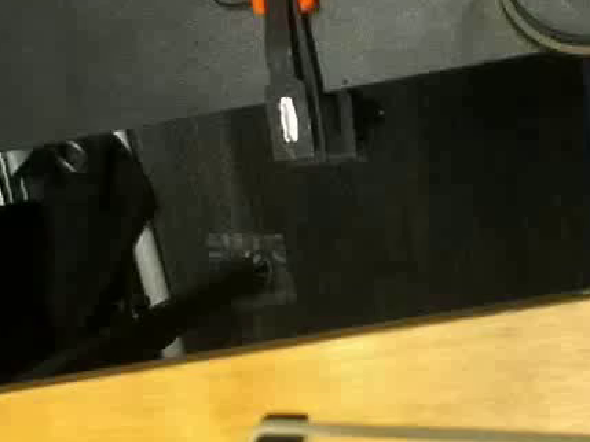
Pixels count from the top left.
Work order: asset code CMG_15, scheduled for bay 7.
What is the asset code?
The asset code is CMG_15.
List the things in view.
A dark panel, a grey surface, a light wooden surface, a dark object with orange parts, a curved band at the top right, and black and silvery items at the left.
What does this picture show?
It is a blurry view of a dark panel between a grey surface and a light wooden one, with a dark tool-like object with orange parts reaching in from the top.
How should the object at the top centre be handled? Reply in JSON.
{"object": "dark tool-like object with orange parts", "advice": "approach slowly, grip it firmly and avoid scraping the dark panel"}
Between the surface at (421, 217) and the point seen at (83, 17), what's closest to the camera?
the point seen at (83, 17)
